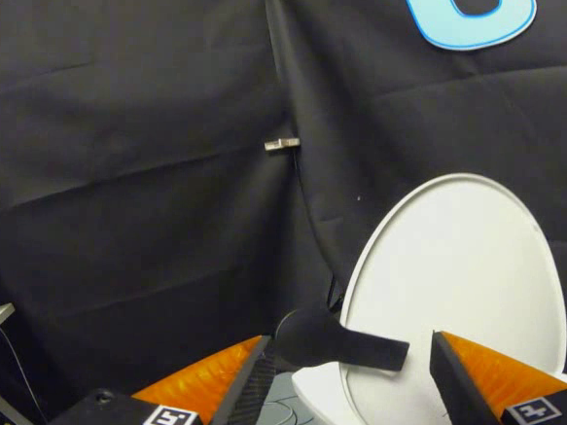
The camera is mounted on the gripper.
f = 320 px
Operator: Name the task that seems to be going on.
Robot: Possibly moving a toilet lid or seat
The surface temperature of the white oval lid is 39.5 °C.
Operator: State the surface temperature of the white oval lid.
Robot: The surface temperature of the white oval lid is 39.5 °C.
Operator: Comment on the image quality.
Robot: The picture is evenly lit but somewhat soft and low in resolution.
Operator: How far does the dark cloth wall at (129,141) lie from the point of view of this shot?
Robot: About 79.5 centimeters.
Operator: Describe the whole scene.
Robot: A gripper with two orange-padded fingers faces a white, toilet-like fixture with a raised oval lid. Dark cloth hangs behind it, with a small metallic clip on the cloth and part of a light blue shape at the top right. A dark, rounded object with a flat arm sits between the fingers, in front of the white fixture.
